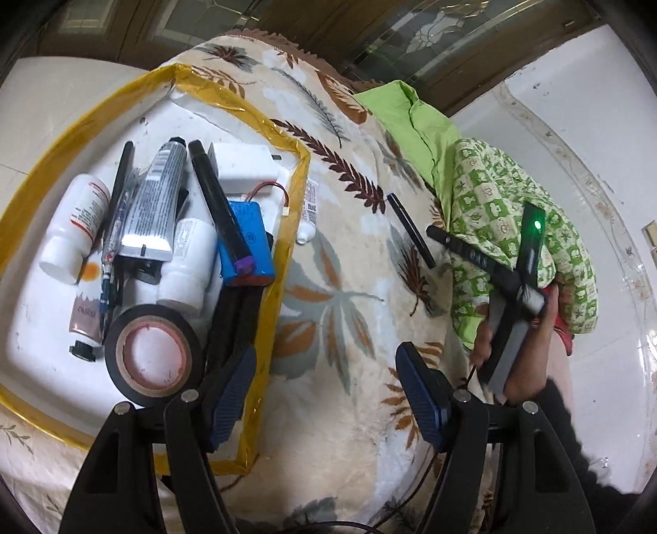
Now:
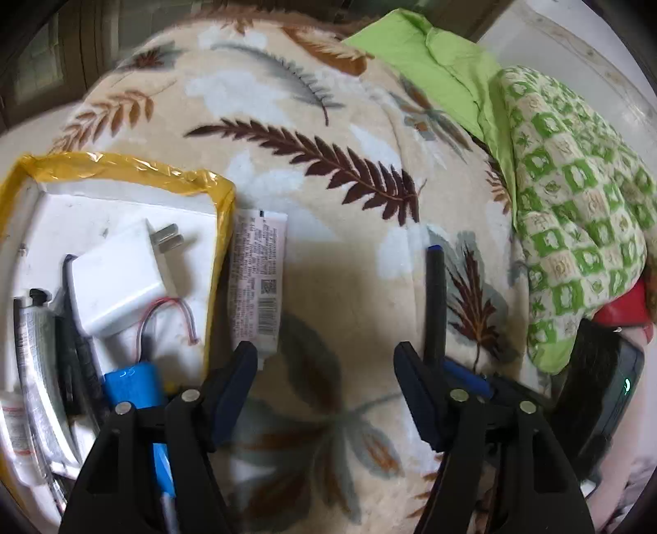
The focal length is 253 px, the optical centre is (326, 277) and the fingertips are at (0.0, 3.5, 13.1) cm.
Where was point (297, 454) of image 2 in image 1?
[314, 308]
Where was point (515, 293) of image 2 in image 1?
[442, 280]
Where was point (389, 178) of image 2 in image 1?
[370, 187]
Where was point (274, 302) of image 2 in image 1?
[315, 214]
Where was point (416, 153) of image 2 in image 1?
[387, 180]
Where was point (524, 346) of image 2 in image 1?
[449, 311]
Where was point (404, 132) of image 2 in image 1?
[382, 166]
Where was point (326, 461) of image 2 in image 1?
[330, 321]
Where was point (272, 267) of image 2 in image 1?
[313, 200]
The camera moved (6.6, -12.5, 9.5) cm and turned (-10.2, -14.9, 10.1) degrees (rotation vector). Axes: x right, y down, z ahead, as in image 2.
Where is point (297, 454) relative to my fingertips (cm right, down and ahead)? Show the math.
In image 1: (314, 308)
Lens distortion: too large to triangulate
Depth ≈ 12.7 cm
Right of the camera ≈ -1.7 cm
Down from the camera ≈ 10.9 cm
Offset = (right, down, depth) - fingertips = (-1.7, 10.9, 12.7) - (0.0, 3.5, 13.1) = (-1.7, 7.4, -0.4) cm
Would closing now pinch that exact spot? no
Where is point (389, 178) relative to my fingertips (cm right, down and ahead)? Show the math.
In image 1: (370, 187)
Lens distortion: small
Corrected for the turn = (370, 187) rotated by (10.2, 14.9, -10.1) degrees = (426, 108)
Parallax in y = 108 - 178 = -70 px
Pixels from centre = 108 - 277 = -169 px
Depth = (focal length · move down - pixels from centre · move ahead) / parallax = (253 · (-12.5) - (-169) · 9.5) / (-70) = (-3162.5 - (-1605.5)) / (-70) = -1557 / (-70) = 22.2 cm
Right of the camera ≈ 6.0 cm
Down from the camera ≈ -9.3 cm
Offset = (right, down, depth) - fingertips = (6.0, -9.3, 22.2) - (0.0, 3.5, 13.1) = (6.0, -12.8, 9.1) cm
Would closing now pinch that exact spot? no
